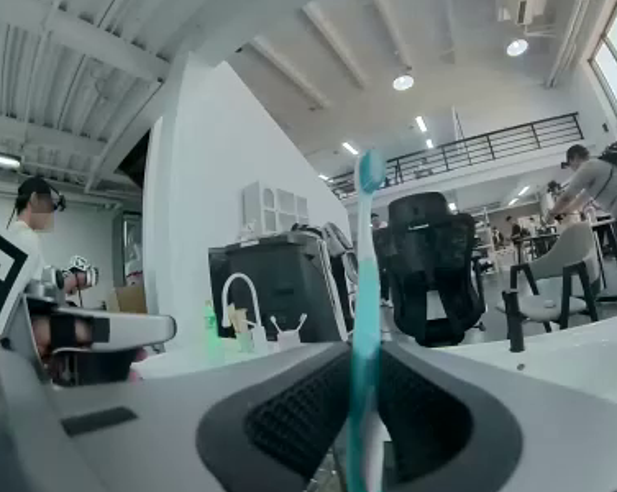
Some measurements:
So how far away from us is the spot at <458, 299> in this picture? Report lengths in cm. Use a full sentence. The distance from the camera to the spot at <458, 299> is 110.9 centimeters.
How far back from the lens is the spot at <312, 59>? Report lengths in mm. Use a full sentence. The spot at <312, 59> is at a depth of 4825 millimeters.
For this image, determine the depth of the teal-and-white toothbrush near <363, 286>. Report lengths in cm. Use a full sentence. Along the camera's viewing axis, the teal-and-white toothbrush near <363, 286> is 11.4 centimeters out.
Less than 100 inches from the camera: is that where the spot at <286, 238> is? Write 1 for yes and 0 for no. 1
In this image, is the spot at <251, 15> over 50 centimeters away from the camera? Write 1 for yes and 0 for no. 1
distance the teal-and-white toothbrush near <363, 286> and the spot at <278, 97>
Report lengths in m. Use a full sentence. The vector from the teal-and-white toothbrush near <363, 286> to the spot at <278, 97> has a length of 6.864 meters.
